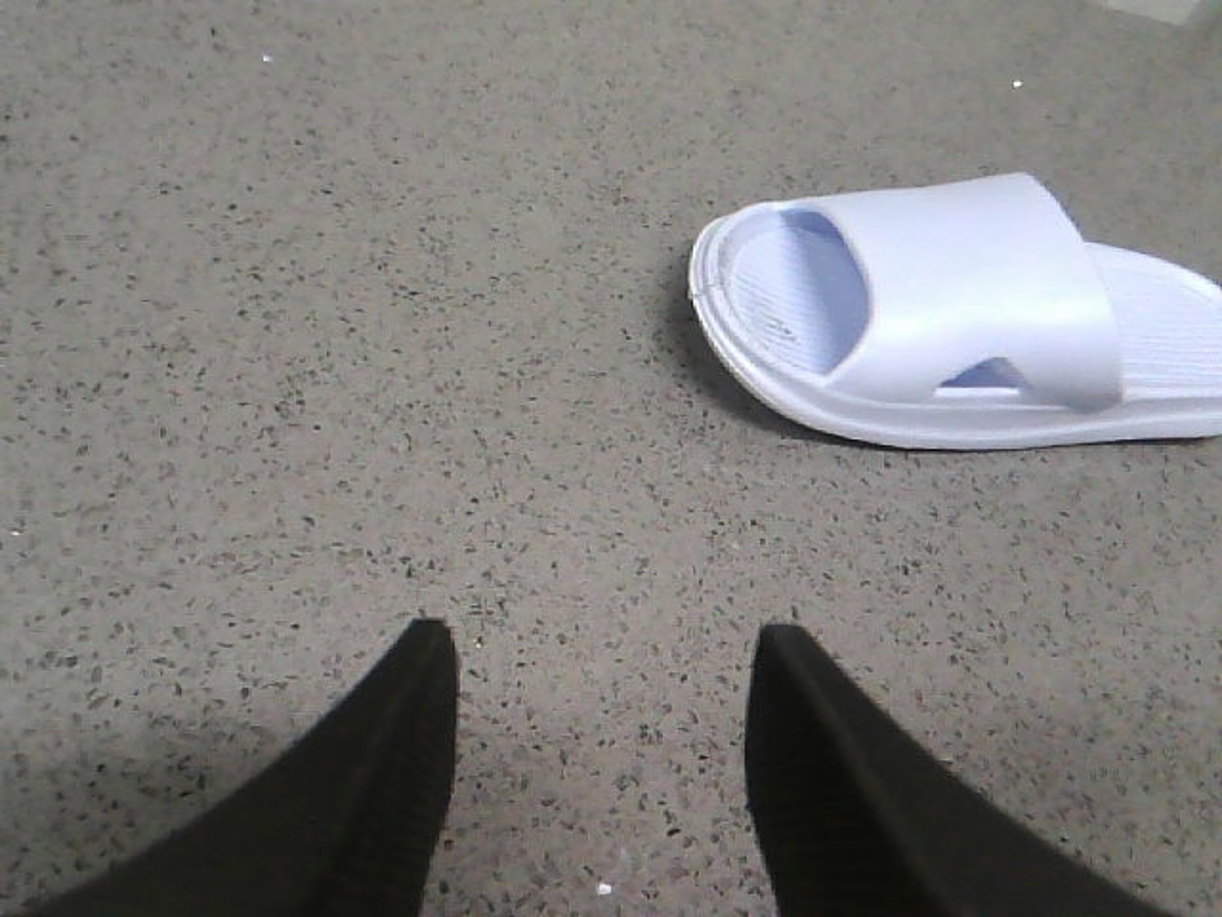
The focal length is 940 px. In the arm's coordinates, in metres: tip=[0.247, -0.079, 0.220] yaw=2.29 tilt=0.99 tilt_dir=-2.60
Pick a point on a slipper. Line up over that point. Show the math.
Slipper: at (944, 316)
Going straight down, the gripper lands at: (458, 854)
Gap right in the picture: about 0.122 m
Gap up in the picture: about 0.147 m
Picture right, in the arm's axes = (cos(yaw), sin(yaw)) = (cos(2.29), sin(2.29)) = (-0.659, 0.752)
Picture up, in the arm's axes = (-sin(yaw), cos(yaw)) = (-0.752, -0.659)
Move = gap right * picture right + gap up * picture up = 0.122 * (-0.659, 0.752) + 0.147 * (-0.752, -0.659) = (-0.191, -0.005) m
New position = tip + move = (0.247, -0.079) + (-0.191, -0.005) = (0.056, -0.084) m
Length of the move = sqrt((-0.191)^2 + (-0.005)^2) = 0.191 m
Lined up to begin with (within 0.02 m)? 0.191 >= 0.02, so no
